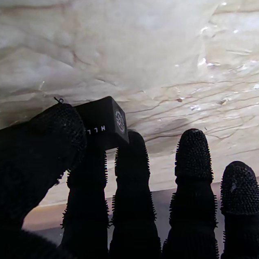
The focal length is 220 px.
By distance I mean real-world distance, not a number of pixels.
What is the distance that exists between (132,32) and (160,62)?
0.060 feet

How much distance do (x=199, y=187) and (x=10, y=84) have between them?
9.9 centimetres

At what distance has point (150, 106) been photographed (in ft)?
0.373

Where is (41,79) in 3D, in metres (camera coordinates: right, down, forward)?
(-0.032, -0.018, 0.084)

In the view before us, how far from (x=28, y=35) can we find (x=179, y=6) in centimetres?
4.3

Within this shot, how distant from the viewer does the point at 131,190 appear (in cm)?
11.7

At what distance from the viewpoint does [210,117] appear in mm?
136

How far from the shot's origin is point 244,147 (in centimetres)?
20.5

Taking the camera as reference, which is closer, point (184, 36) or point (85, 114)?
point (184, 36)

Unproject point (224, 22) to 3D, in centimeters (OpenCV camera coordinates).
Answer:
(3.1, -3.5, 7.3)

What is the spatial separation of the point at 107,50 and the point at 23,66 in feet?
0.094

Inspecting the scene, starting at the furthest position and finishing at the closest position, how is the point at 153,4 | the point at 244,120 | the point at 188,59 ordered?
the point at 244,120 → the point at 188,59 → the point at 153,4

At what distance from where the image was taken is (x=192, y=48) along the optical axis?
0.080 m

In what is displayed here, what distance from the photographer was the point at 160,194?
0.360m

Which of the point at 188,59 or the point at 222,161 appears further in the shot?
the point at 222,161

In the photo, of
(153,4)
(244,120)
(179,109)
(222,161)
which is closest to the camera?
(153,4)

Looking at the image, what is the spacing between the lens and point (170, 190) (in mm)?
360

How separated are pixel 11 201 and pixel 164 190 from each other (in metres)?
0.327

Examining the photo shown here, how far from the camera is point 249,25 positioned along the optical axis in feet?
0.247

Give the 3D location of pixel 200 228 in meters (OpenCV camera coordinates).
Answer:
(0.035, 0.048, 0.103)

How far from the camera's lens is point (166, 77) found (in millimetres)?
93

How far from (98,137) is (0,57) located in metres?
0.048

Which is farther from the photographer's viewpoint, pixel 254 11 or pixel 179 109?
pixel 179 109
